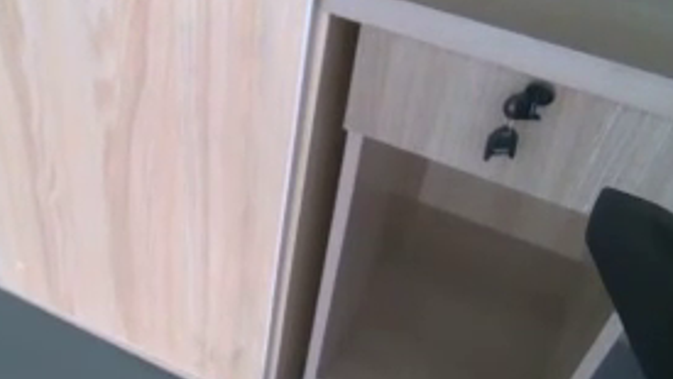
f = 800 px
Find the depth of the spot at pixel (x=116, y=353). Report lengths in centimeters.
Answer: 115.7 centimeters
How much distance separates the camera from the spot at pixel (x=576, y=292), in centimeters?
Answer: 114.3 centimeters
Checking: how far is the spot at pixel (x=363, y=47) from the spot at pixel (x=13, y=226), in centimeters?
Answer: 59.2 centimeters
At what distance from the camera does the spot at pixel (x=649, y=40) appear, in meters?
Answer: 0.616 meters
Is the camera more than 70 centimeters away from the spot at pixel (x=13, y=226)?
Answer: Yep
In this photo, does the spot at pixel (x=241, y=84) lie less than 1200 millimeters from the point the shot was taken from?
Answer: Yep
